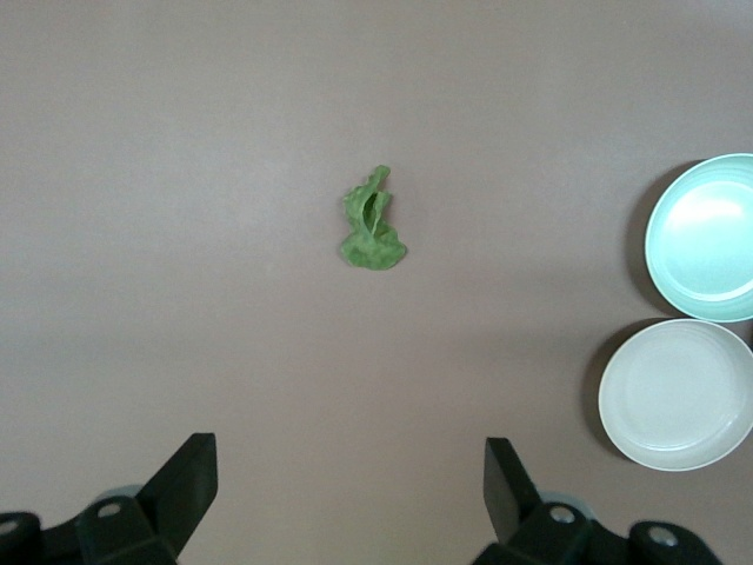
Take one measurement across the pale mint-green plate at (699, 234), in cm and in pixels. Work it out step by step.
Physical size: about 18.3 cm
Opposite edges: (698, 164), (698, 318)
Size in the image = 318 - 164 = 154 px
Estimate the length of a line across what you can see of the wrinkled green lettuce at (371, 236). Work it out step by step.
Physical size: about 10.3 cm
Opposite edges: (360, 186), (378, 269)
Size in the image = sqrt((378 - 360)^2 + (269 - 186)^2) = 85 px
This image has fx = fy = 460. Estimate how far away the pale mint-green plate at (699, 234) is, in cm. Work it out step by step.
Depth = focal length * physical size / size in the image = 460 * 18.3 / 154 = 54.7 cm
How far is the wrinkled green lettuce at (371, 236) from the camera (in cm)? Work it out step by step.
Depth = focal length * physical size / size in the image = 460 * 10.3 / 85 = 55.7 cm
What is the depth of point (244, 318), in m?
0.59
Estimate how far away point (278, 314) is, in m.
0.59
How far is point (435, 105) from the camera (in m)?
0.55
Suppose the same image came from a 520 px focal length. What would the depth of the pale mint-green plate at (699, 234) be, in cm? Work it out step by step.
Depth = focal length * physical size / size in the image = 520 * 18.3 / 154 = 61.8 cm
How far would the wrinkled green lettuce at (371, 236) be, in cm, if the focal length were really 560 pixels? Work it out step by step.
Depth = focal length * physical size / size in the image = 560 * 10.3 / 85 = 67.9 cm
